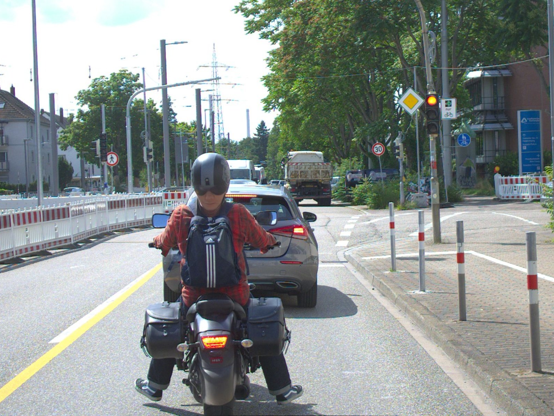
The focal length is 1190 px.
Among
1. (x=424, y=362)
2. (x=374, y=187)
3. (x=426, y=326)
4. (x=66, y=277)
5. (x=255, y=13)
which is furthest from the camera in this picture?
(x=255, y=13)

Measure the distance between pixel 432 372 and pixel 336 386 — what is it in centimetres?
96

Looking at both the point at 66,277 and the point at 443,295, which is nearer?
the point at 443,295

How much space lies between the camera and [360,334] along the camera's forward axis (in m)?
11.5

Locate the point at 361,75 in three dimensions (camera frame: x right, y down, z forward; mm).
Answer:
(4845, -7570, 68015)

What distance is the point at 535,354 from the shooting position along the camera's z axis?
30.3 ft

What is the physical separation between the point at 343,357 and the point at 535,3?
147 feet

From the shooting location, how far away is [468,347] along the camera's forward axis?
9837 mm

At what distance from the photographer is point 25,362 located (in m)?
9.85

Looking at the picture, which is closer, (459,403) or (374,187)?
(459,403)

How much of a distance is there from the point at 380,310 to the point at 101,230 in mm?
19346

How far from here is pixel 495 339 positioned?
10.3m

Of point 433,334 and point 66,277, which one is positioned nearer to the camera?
point 433,334

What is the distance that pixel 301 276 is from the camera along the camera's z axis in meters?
13.2

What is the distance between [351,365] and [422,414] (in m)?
2.09

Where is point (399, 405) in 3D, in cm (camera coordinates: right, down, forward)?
(83, 132, 798)

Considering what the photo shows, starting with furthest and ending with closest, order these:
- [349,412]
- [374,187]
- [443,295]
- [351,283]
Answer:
[374,187]
[351,283]
[443,295]
[349,412]

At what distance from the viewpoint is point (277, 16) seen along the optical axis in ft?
245

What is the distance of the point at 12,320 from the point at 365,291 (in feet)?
16.7

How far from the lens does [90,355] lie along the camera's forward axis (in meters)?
10.2

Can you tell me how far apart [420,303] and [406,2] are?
145 feet

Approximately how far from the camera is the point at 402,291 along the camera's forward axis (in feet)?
48.6

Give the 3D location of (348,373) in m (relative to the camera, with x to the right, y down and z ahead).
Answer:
(0.56, 1.30, 9.36)
